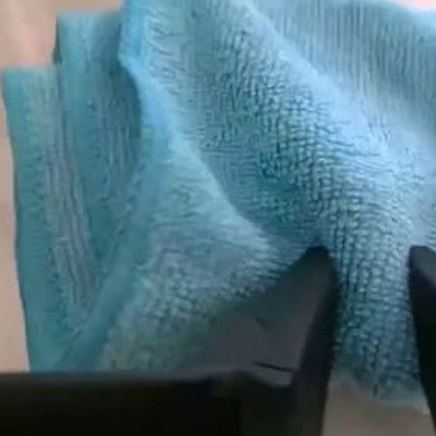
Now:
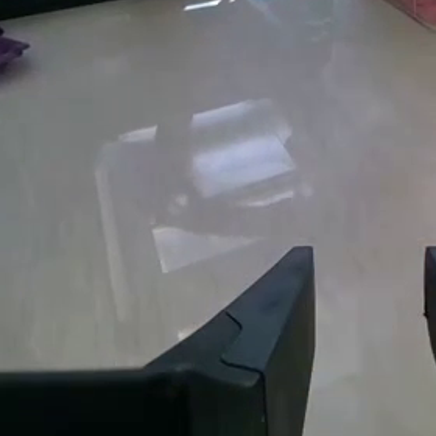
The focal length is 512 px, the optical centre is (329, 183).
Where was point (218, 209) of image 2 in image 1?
out of view
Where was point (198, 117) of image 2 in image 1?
out of view
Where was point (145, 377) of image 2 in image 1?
on the gripper
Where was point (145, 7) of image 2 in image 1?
out of view
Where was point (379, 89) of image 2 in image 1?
out of view
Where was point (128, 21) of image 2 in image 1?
out of view
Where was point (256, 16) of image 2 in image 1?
out of view
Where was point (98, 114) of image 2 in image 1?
out of view
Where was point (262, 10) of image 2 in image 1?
out of view
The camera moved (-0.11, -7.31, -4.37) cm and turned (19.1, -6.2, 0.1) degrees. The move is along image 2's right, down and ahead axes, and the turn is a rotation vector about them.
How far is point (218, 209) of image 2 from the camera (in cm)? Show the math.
Match in image 1: out of view, so can't triangulate
Estimated depth ≈ 29.9 cm
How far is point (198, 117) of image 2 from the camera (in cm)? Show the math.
Match in image 1: out of view, so can't triangulate
Estimated depth ≈ 37.1 cm
